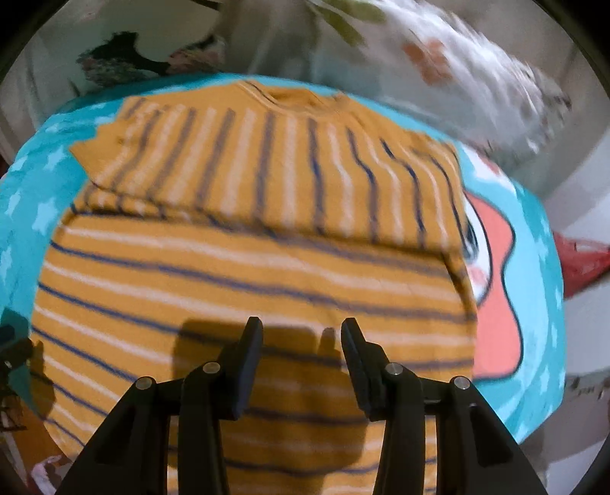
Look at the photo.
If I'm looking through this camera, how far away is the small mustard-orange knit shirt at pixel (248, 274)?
16.2 cm
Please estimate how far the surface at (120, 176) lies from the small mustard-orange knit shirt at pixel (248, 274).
15.2 cm
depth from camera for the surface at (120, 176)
15.3 cm
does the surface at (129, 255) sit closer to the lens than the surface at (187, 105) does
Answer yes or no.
Yes
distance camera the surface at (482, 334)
18.2 cm
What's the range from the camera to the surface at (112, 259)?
14.6 cm
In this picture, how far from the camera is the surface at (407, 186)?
18.9 cm
